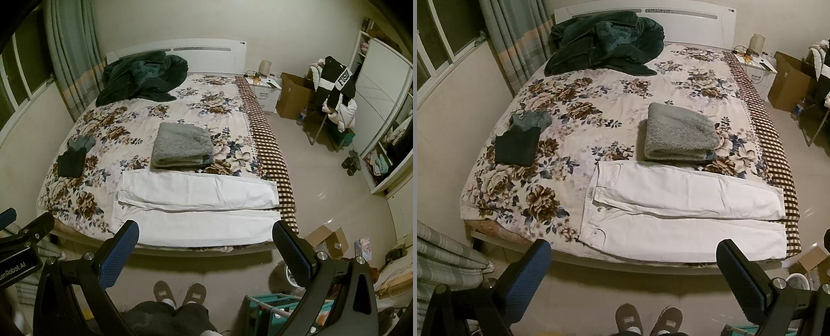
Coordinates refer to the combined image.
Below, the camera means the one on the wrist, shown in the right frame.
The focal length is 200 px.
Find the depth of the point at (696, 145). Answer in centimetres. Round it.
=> Estimated at 77 cm.
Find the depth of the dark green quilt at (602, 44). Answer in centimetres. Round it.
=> Estimated at 127 cm.
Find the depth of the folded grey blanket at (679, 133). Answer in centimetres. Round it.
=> Estimated at 79 cm.
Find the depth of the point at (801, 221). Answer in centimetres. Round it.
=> Estimated at 108 cm.
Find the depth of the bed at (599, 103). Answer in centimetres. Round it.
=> Estimated at 115 cm.
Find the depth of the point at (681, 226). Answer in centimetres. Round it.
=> Estimated at 72 cm.
